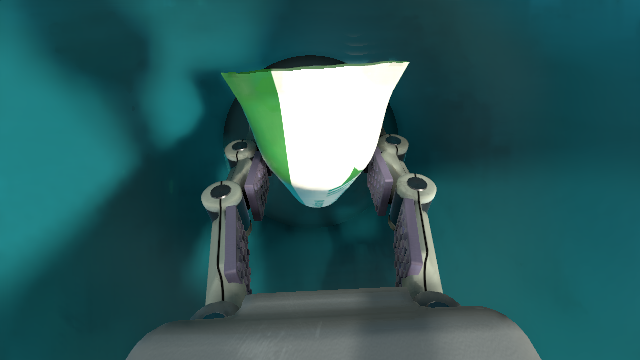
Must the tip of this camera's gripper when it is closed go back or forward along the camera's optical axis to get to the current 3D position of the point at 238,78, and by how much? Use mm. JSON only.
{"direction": "back", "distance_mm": 69}

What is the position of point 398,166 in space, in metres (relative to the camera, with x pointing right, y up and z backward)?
(0.034, 0.006, -0.109)

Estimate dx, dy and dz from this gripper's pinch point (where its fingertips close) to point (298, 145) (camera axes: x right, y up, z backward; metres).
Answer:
(-0.006, -0.005, 0.050)

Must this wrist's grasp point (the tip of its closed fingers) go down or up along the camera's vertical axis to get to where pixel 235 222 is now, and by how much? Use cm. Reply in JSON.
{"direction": "down", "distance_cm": 3.2}

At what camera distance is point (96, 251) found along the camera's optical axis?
0.400ft

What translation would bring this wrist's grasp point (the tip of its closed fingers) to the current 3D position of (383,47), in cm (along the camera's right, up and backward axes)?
(4.2, 6.7, -2.0)

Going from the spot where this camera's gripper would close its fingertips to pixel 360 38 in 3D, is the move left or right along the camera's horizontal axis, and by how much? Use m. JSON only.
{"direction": "right", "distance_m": 0.028}

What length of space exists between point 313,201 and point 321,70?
3.58 inches

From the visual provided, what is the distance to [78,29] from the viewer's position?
0.073 meters

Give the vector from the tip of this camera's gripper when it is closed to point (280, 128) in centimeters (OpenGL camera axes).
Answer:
(-1.2, 0.0, 5.2)

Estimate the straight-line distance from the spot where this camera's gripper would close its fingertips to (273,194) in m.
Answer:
0.168

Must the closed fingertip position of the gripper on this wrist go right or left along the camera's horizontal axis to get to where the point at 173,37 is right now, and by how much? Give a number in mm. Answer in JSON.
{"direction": "left", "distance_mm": 61}

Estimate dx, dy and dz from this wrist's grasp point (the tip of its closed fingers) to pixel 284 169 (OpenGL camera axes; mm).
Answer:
(-11, -14, 46)

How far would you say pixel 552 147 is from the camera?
0.101 m

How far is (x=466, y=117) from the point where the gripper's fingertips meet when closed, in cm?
9.1

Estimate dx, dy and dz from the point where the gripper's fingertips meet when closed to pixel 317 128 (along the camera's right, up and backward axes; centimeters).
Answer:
(0.1, 0.0, 5.2)

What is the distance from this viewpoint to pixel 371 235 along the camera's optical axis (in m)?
0.263

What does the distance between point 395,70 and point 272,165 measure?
0.053 m

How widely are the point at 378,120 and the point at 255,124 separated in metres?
0.044

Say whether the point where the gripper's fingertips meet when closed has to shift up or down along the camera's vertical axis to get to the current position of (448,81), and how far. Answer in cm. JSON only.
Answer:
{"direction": "up", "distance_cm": 3.8}
